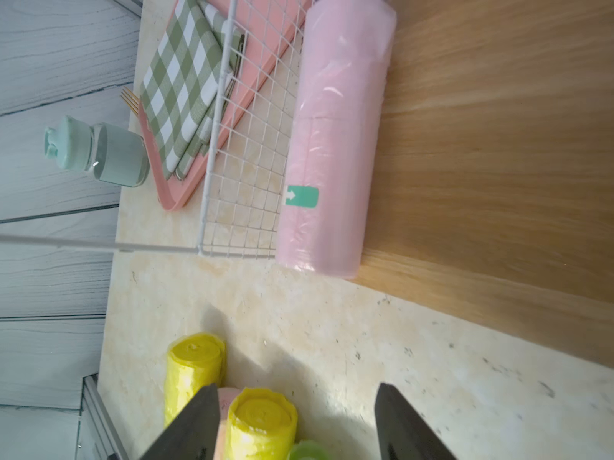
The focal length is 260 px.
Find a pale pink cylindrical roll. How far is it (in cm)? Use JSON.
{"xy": [348, 29], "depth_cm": 12.0}
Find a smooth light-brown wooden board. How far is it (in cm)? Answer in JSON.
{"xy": [520, 230], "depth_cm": 11.7}
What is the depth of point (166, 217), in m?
0.362
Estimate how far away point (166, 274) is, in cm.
36.0
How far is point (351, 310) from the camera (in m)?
0.178
